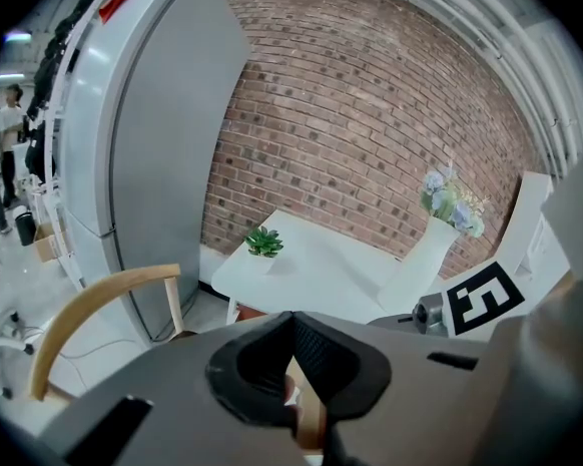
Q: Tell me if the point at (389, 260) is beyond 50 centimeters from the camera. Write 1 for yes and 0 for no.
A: 1
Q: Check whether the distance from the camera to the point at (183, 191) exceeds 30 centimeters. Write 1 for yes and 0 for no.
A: 1
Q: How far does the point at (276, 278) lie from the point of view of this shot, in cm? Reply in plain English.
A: The depth is 30.0 centimeters.
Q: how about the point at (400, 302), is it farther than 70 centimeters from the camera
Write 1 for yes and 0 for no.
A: 0
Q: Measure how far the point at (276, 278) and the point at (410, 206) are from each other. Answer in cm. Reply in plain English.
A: Best guess: 83.9 centimeters.
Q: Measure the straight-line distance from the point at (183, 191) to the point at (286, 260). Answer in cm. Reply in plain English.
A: roughly 54.8 centimeters
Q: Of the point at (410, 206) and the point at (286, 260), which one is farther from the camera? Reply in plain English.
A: Probably the point at (410, 206).
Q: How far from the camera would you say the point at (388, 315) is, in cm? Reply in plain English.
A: Roughly 29.1 centimeters.
